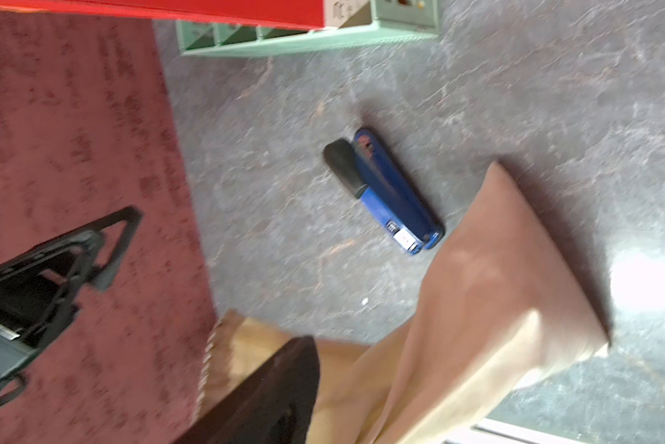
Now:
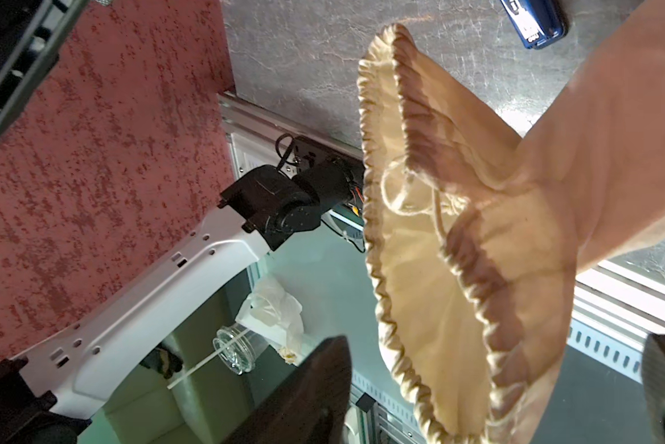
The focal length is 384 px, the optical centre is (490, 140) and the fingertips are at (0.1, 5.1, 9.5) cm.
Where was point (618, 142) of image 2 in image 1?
[428, 339]
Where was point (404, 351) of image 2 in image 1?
out of view
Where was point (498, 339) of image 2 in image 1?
out of view
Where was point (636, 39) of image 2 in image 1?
[451, 243]
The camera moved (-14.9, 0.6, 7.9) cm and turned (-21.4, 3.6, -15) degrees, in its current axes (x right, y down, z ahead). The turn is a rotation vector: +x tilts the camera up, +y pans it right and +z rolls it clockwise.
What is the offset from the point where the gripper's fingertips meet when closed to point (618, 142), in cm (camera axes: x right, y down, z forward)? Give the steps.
In image 1: (428, 339)
Lens distortion: small
Corrected for the turn = (428, 339) rotated by (21.4, -3.6, 15) degrees = (383, 160)
Parallax in x = 383 − 618 = -235 px
Pixels from centre = 383 − 490 = -107 px
Depth = (focal length × move right − pixels from centre × move ahead) ÷ parallax = (384 × (-14.9) − (-107) × 7.9) ÷ (-235) = (-5721.6 − (-845.3)) ÷ (-235) = -4876.3 ÷ (-235) = 20.8 cm
Right of the camera = (x − centre x) × depth ÷ focal length = (618 − 490) × 20.8 ÷ 384 = 6.9 cm
Down from the camera = (y − centre y) × depth ÷ focal length = (142 − 140) × 20.8 ÷ 384 = 0.1 cm
From the fingertips = (right, down, depth) − fingertips = (6.9, 0.1, 20.8) − (0.1, 5.1, 9.5) = (6.8, -5.0, 11.3) cm
Would closing now pinch that exact spot? no
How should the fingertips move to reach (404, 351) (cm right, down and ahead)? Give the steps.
In image 1: out of view, so can't triangulate
Depth ≈ 14.2 cm
Right of the camera ≈ -3.2 cm
Down from the camera ≈ 7.3 cm
From the fingertips = (right, down, depth) − fingertips = (-3.2, 7.3, 14.2) − (0.1, 5.1, 9.5) = (-3.3, 2.2, 4.7) cm
Would closing now pinch that exact spot? no
